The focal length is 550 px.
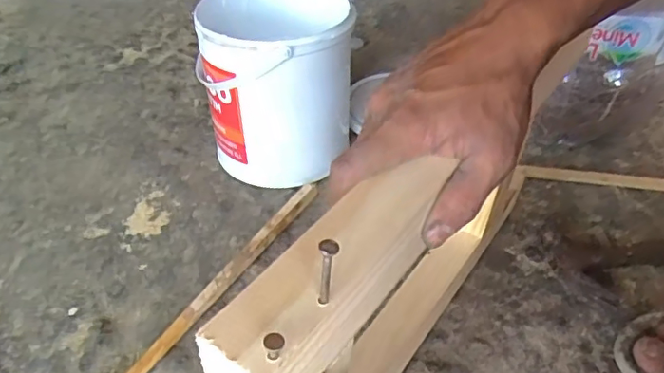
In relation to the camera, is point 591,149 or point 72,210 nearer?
point 72,210

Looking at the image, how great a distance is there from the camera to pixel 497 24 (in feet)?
0.993

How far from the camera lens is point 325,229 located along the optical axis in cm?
26.0

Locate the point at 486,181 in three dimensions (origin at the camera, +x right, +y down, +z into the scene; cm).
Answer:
(8.1, -0.2, 28.7)

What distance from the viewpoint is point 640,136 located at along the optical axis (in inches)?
30.06

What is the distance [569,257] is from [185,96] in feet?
1.868

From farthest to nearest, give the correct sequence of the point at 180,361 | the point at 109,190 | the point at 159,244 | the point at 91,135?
the point at 91,135 > the point at 109,190 > the point at 159,244 > the point at 180,361

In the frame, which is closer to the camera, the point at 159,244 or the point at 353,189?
the point at 353,189

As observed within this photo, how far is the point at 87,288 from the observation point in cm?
56.4

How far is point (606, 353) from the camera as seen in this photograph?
1.663 ft

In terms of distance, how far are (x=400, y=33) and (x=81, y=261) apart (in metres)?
0.662

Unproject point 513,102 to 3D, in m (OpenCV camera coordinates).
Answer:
(0.096, -0.045, 0.293)

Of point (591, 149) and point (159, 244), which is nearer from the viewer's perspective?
point (159, 244)

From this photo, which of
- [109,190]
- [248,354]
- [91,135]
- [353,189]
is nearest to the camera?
[248,354]

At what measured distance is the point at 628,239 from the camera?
61.6cm

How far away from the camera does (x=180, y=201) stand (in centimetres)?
65.4

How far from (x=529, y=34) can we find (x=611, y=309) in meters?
0.353

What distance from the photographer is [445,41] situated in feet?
1.033

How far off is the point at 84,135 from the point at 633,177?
72.2 cm

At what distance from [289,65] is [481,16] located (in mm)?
289

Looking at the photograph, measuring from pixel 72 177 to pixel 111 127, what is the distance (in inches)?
3.98

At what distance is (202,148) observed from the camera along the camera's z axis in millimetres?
739

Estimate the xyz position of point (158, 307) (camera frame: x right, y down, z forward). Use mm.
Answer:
(-173, 121, 549)
